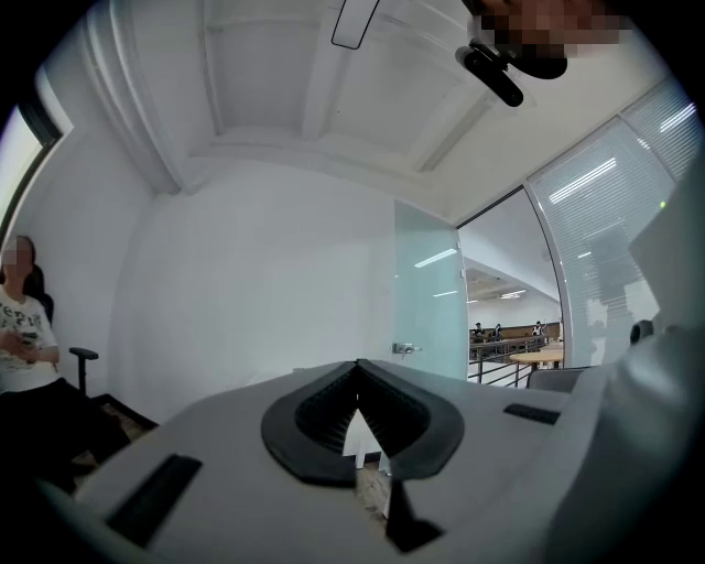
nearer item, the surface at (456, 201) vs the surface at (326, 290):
surface at (326, 290)
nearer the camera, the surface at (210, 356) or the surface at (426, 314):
surface at (210, 356)
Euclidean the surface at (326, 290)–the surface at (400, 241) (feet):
2.5
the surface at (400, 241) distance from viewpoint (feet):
4.7
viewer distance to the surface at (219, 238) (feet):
3.4
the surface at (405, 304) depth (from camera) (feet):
4.2
